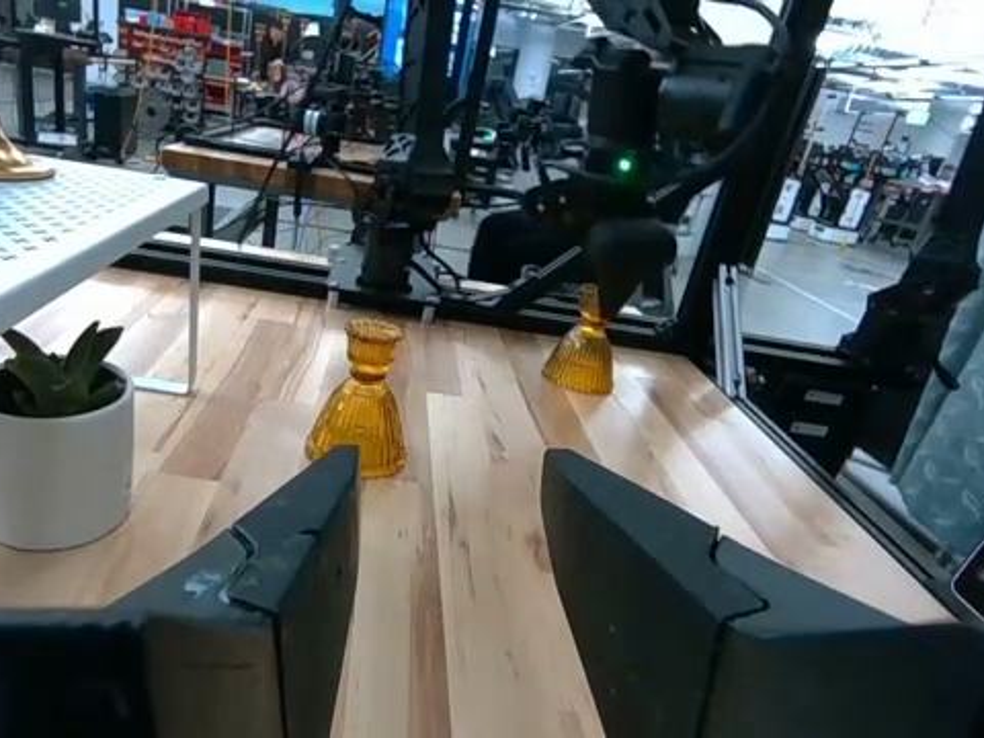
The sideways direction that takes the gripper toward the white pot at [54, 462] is left.
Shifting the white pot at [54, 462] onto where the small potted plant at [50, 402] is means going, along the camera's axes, 6 mm left, 28 mm up and 8 mm forward.
